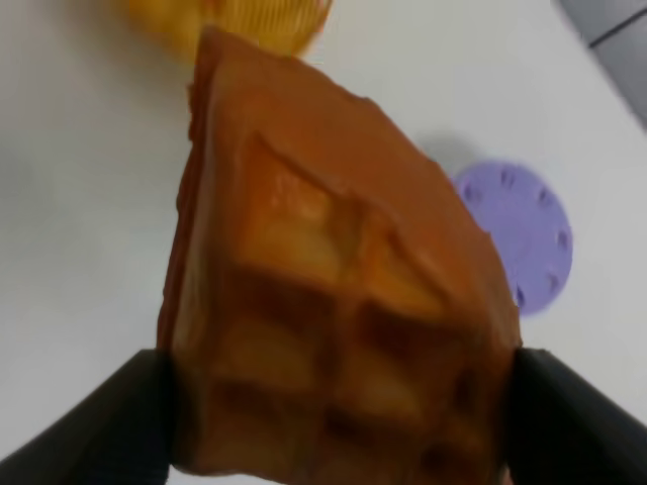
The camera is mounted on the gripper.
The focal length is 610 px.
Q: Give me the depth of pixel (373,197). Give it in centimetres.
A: 9.9 centimetres
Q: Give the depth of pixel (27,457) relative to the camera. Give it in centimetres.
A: 8.5 centimetres
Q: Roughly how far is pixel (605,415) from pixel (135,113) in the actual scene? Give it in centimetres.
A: 27.8 centimetres
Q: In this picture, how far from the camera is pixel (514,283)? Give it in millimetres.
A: 299 millimetres
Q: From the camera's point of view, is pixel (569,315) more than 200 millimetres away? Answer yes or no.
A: yes
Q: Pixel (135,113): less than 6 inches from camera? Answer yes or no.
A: no
